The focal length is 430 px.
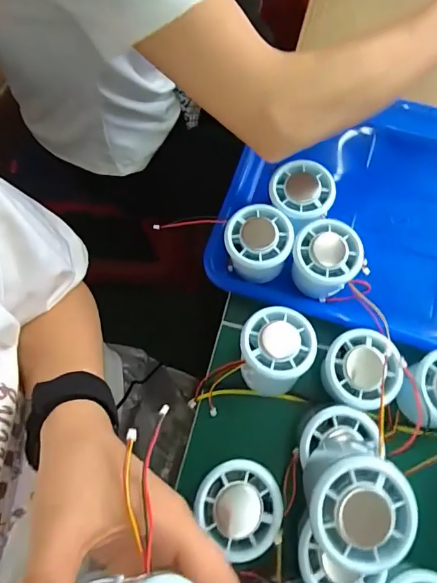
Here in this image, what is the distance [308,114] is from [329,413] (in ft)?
0.702

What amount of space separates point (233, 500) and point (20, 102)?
0.523 m

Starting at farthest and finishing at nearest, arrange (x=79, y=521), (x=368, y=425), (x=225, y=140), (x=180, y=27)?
(x=225, y=140) > (x=368, y=425) > (x=180, y=27) > (x=79, y=521)

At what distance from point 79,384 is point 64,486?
74 millimetres

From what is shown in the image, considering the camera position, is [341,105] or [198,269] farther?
[198,269]

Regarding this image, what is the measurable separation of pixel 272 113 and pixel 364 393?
21.5 cm

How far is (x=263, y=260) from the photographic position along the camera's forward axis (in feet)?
1.157

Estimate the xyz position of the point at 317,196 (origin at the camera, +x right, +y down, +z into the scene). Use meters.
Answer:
(0.086, -0.083, 0.360)

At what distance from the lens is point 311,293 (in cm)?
38.8

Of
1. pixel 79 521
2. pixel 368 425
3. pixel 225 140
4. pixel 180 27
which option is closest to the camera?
pixel 79 521

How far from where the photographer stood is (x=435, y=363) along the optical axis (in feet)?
1.061

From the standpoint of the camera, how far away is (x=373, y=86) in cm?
29.6

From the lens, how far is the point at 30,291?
12.96 inches

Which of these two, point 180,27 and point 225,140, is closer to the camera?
point 180,27

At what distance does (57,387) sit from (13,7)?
315mm

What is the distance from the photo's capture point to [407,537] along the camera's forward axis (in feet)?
0.793

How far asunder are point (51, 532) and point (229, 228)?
23.2 cm

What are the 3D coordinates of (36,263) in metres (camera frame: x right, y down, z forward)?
(-0.128, -0.022, 0.321)

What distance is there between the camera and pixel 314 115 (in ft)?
0.975

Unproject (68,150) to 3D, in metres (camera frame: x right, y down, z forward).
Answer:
(-0.204, -0.197, 0.600)

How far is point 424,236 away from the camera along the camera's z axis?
411 mm

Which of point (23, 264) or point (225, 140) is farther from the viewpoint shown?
point (225, 140)

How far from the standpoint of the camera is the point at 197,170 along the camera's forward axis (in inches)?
29.27
